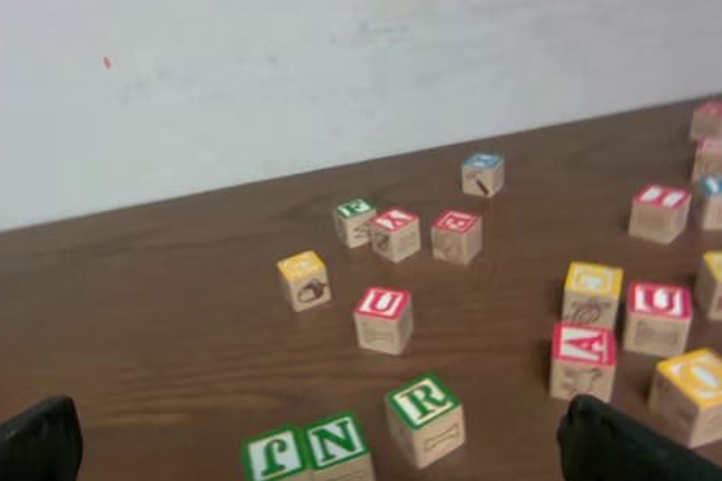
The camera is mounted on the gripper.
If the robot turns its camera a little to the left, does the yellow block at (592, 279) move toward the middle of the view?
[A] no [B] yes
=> [A]
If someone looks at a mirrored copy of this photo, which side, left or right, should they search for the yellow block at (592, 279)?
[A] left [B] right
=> [A]
